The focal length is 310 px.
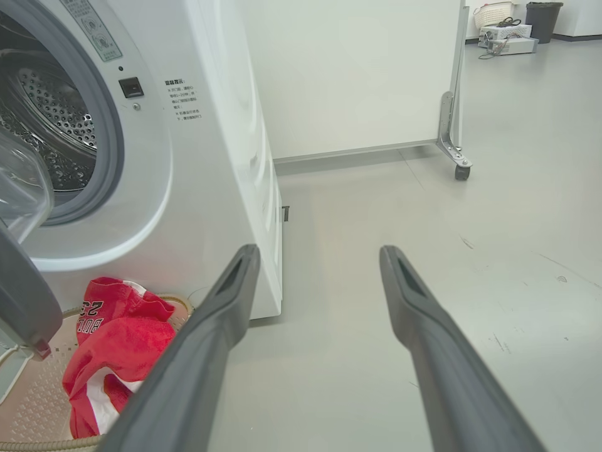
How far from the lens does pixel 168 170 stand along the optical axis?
1.261 feet

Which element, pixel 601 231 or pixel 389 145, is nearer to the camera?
pixel 601 231

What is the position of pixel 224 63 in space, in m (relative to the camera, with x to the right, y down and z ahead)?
(-0.100, -0.210, 0.399)

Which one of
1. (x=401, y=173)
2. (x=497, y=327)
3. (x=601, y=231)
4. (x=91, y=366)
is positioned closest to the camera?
(x=91, y=366)

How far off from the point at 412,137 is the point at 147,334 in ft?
3.006

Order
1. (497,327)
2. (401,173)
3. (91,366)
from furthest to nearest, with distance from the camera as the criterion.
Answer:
1. (401,173)
2. (497,327)
3. (91,366)

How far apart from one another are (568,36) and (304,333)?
10.546 feet

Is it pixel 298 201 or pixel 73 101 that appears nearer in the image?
pixel 73 101

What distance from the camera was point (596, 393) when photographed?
415 millimetres

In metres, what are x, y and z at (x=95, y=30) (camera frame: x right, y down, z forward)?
(-0.202, -0.191, 0.296)

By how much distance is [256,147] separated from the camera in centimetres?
57.4

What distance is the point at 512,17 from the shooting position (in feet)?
7.874

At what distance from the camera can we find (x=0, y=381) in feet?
1.401

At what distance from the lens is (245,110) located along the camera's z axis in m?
0.507

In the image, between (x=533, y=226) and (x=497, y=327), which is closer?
(x=497, y=327)

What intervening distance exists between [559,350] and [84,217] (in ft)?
2.420

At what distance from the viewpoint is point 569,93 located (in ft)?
4.557

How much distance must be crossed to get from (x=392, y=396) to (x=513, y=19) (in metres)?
3.127

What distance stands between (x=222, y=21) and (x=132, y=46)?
162mm

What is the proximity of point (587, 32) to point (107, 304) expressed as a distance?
352.4cm

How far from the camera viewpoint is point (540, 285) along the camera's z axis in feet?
1.886

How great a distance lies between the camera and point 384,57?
84.7 cm

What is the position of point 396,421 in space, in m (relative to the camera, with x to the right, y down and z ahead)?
(0.131, 0.272, 0.425)
